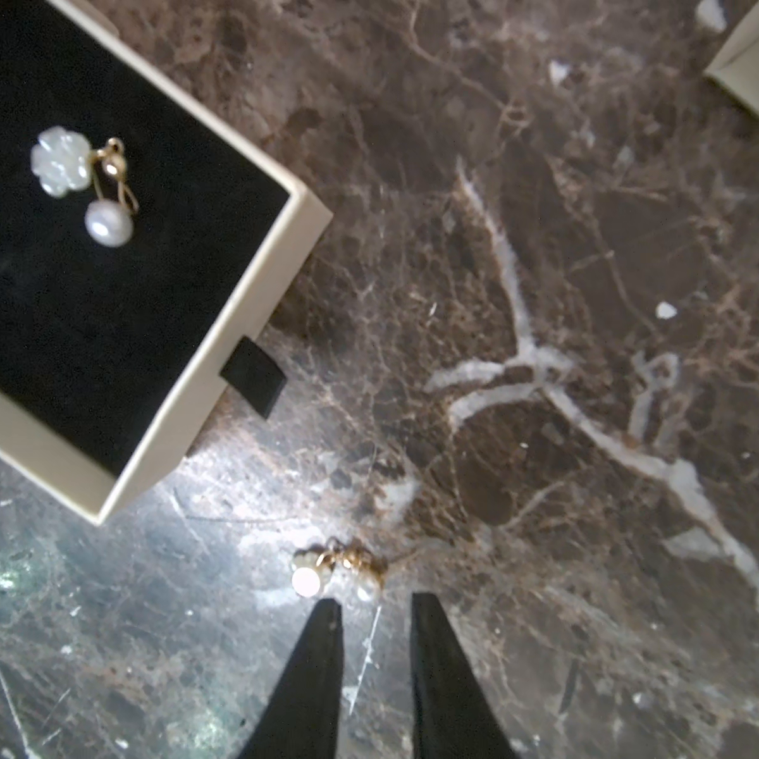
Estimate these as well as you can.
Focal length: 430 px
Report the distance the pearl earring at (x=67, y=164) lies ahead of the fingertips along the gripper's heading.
2.8 cm
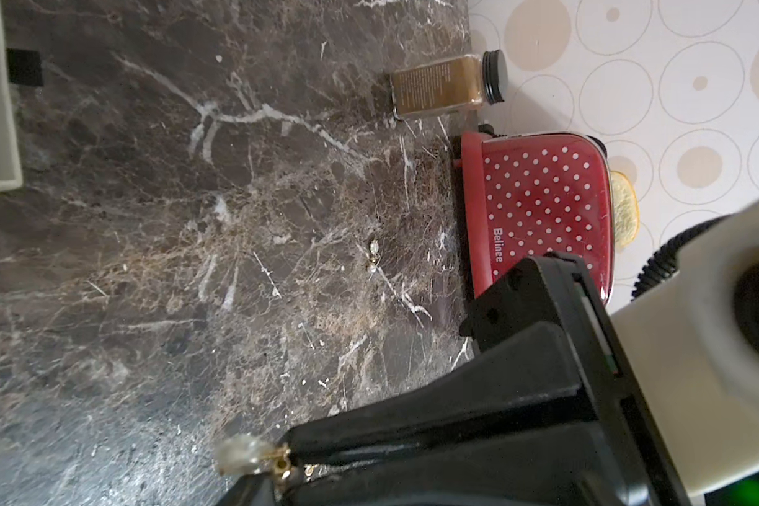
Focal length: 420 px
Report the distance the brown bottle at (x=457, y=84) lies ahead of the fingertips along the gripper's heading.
33.9 cm
